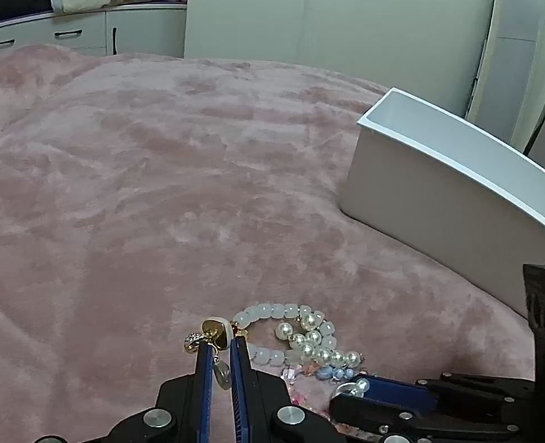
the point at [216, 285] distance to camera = 23 centimeters
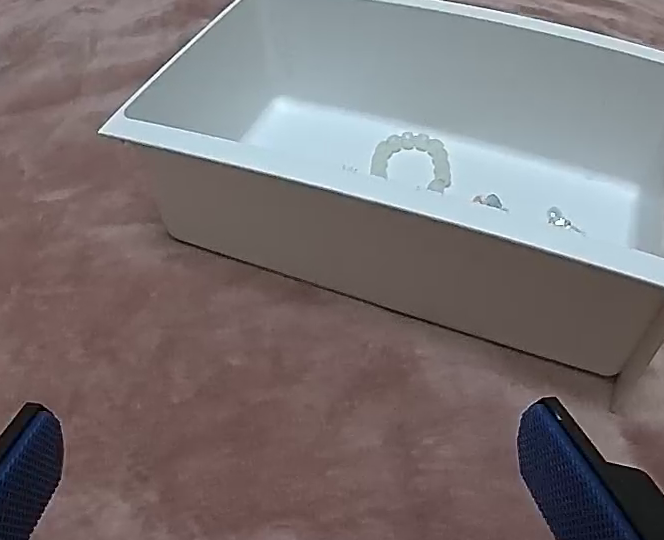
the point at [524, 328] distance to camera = 29 centimeters
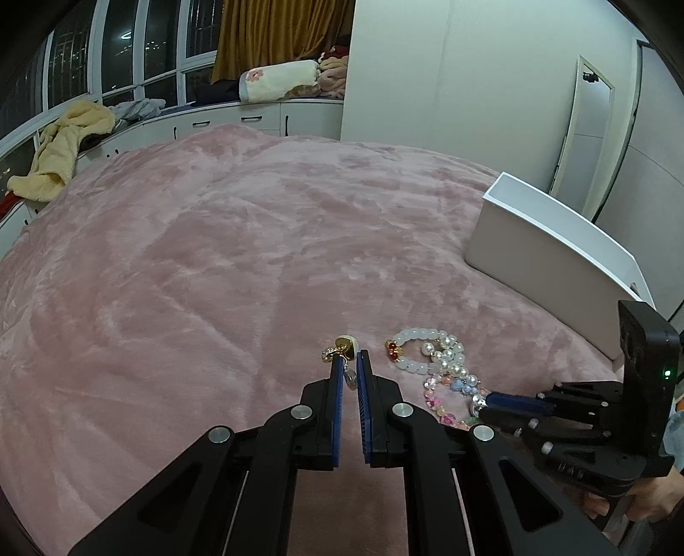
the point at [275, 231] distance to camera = 29 centimeters
